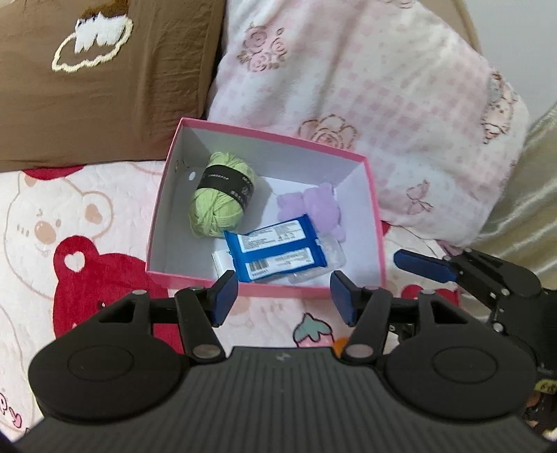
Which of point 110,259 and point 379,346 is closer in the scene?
point 379,346

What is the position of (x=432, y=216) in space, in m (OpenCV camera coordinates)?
(0.291, 0.003, 0.443)

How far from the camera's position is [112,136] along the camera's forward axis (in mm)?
310

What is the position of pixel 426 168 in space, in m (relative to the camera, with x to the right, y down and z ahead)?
(0.258, -0.083, 0.406)

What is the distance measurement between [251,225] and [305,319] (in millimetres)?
161

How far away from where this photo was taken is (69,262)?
0.892ft

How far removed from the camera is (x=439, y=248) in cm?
48.8

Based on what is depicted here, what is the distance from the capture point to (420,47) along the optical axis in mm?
275

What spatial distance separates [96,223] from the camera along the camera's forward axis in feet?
1.011

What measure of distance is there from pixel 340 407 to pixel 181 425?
0.106 feet

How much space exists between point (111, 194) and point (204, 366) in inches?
14.65

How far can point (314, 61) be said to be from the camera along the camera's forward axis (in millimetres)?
302

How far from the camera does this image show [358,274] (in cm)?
36.2

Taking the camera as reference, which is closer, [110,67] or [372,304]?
[372,304]

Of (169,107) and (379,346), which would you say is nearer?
(379,346)

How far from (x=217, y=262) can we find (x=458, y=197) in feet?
1.479

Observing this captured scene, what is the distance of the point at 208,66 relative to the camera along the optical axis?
1.066 feet

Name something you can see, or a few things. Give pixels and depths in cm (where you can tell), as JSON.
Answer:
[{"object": "lilac plush toy", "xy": [313, 209], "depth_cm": 39.7}, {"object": "small white packet", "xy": [223, 260], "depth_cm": 33.4}, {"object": "clear plastic wrapper", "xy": [329, 260]}, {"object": "black paper band", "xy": [224, 180]}]
